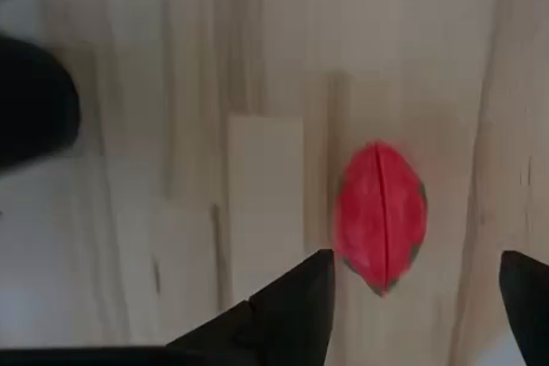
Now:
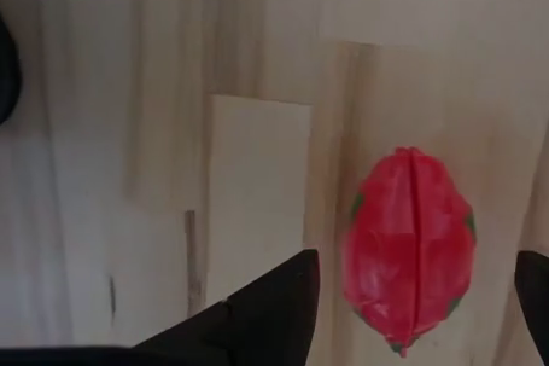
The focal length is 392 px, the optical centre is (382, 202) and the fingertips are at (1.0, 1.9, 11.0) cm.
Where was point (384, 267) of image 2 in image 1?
[362, 231]
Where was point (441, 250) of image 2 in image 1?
[401, 214]
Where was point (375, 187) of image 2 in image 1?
[352, 175]
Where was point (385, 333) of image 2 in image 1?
[368, 281]
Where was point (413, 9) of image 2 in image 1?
[374, 41]
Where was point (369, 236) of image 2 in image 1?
[350, 210]
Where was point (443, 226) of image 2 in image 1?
[402, 197]
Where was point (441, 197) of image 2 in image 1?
[399, 177]
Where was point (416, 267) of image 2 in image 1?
[385, 229]
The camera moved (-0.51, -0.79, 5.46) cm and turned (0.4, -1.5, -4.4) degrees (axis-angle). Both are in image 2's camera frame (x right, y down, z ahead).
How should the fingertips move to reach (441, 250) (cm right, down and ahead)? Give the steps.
Same point in image 1: (401, 214)
Lens distortion: small
Without the rotation = (401, 214) rotated by (-0.4, 1.5, 4.4) degrees = (410, 219)
Parallax in x = 410 - 441 = -31 px
Pixels from centre = 410 - 382 = 28 px
Depth = (focal length · move right - pixels from centre · move ahead) / parallax = (392 · (-0.51) - 28 · 5.46) / (-31) = (-199.92 - 152.88) / (-31) = -352.8 / (-31) = 11.4 cm
Right of the camera = (x - centre x) · depth / focal length = (441 - 382) · 11.4 / 392 = 1.7 cm
Down from the camera = (y - centre y) · depth / focal length = (250 - 202) · 11.4 / 392 = 1.4 cm
From the fingertips = (right, down, depth) - fingertips = (1.7, 1.4, 11.4) - (1.0, 1.9, 11.0) = (0.7, -0.5, 0.4) cm
Between the fingers? maybe
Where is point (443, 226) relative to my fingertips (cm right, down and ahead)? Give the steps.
Same point in image 1: (402, 197)
Lens distortion: small
Without the rotation = (402, 197) rotated by (-0.4, 1.5, 4.4) degrees = (413, 202)
Parallax in x = 413 - 443 = -30 px
Pixels from centre = 413 - 382 = 31 px
Depth = (focal length · move right - pixels from centre · move ahead) / parallax = (392 · (-0.51) - 31 · 5.46) / (-30) = (-199.92 - 169.26) / (-30) = -369.18 / (-30) = 12.3 cm
Right of the camera = (x - centre x) · depth / focal length = (443 - 382) · 12.3 / 392 = 1.9 cm
Down from the camera = (y - centre y) · depth / focal length = (226 - 202) · 12.3 / 392 = 0.8 cm
From the fingertips = (right, down, depth) - fingertips = (1.9, 0.8, 12.3) - (1.0, 1.9, 11.0) = (0.9, -1.1, 1.3) cm
Between the fingers? no
